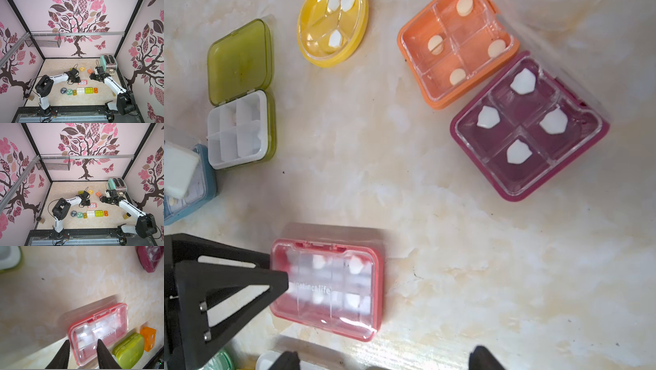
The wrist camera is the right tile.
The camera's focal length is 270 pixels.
1. What tool-frame translation puts the tip on the orange square pillbox at (458, 41), in centimeters? A rough figure will do.
right: 5; up: 10; forward: 17
2. Relative to the gripper, where exactly is the yellow round pillbox at (333, 21): left/right, above/below, ahead/behind, in centimeters? A rough figure will do.
left: 5; up: 12; forward: 24
3. Distance the end effector must still advance to come level with the maroon square pillbox at (528, 127), in centimeters? A rough figure will do. Number only.
12
4. How far must the end effector move forward until its tips are level with the olive pillbox at (240, 101), in centimeters? A rough figure will do. Number only.
25
5. Test item: indicate whether the olive pillbox at (240, 101) is located left or right of the gripper.
left
6. Find the left/right offset of the maroon square pillbox at (528, 127) relative to the tips of the gripper. Measure in centimeters. A rough figure will do.
right: 9
